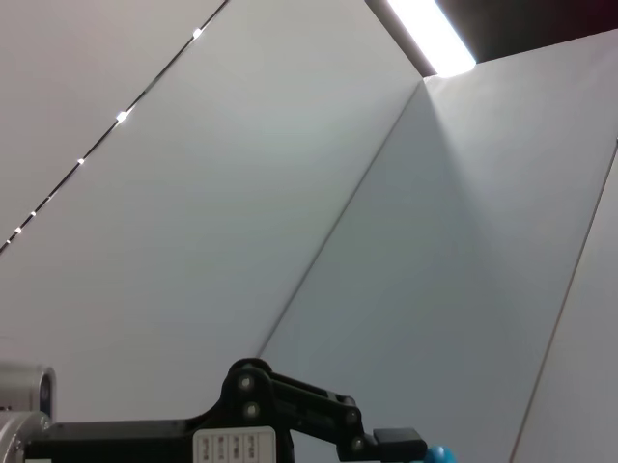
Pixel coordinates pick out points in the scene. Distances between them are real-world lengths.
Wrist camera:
What's the as-the-crow-flies distance from the spot at pixel 343,66 to the spot at pixel 548,130? Round it.
36 centimeters.
What's the 3D distance the spot at pixel 282,177 to the spot at pixel 525,140? Round it.
35 centimeters.
What's the depth to the spot at pixel 282,177? Round it.
89 centimeters.
If you measured straight from the spot at pixel 493,40 to the spot at pixel 120,305 with a ruler, what would you get? Round it.
230 centimeters.
What distance separates the spot at pixel 525,140 from the camera? Round it.
78 centimeters.
Which is closer: the spot at pixel 548,130, the spot at pixel 493,40?
The spot at pixel 548,130.
